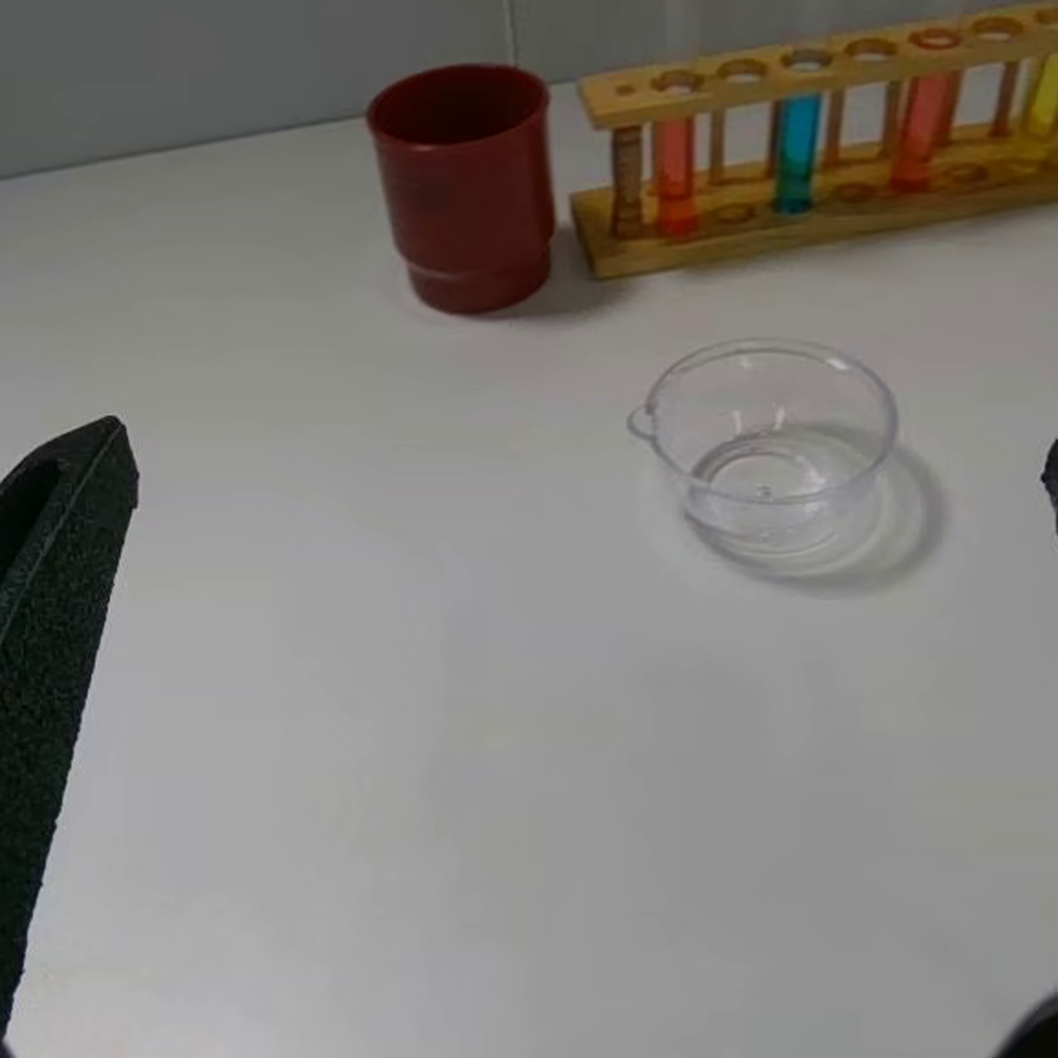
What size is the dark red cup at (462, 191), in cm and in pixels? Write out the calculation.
Physical size ~ 11.6 cm
Opposite edges: (456, 64), (468, 315)
Size in pixels = sqrt((468 - 456)**2 + (315 - 64)**2) = 251 px
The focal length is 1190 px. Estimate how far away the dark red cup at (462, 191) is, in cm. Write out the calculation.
Depth = focal length * physical size / size in pixels = 1190 * 11.6 / 251 = 55.0 cm
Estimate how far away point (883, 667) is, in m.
0.385
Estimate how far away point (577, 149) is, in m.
0.644
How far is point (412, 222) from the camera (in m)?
0.533
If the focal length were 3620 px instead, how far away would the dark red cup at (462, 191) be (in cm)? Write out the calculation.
Depth = focal length * physical size / size in pixels = 3620 * 11.6 / 251 = 167.3 cm
